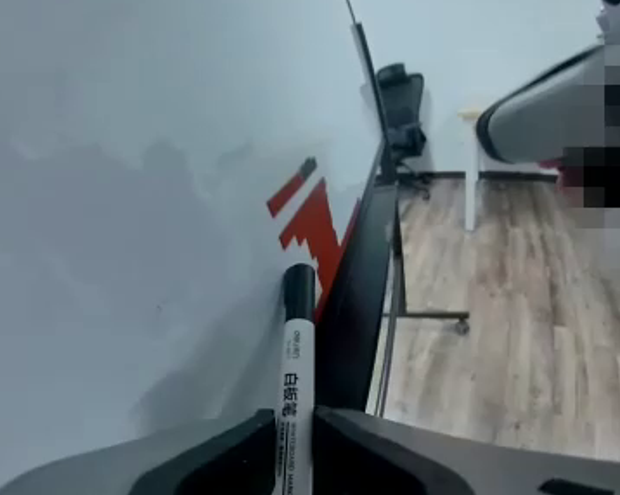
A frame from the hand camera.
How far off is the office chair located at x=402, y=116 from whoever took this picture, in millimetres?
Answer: about 1979 mm
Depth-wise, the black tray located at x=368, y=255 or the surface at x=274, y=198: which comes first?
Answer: the surface at x=274, y=198
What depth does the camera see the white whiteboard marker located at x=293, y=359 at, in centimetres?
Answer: about 11.1 cm
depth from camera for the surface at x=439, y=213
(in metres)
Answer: about 1.923 m
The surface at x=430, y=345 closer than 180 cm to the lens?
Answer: yes
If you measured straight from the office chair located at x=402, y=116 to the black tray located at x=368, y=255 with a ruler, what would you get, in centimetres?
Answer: about 211.4 cm
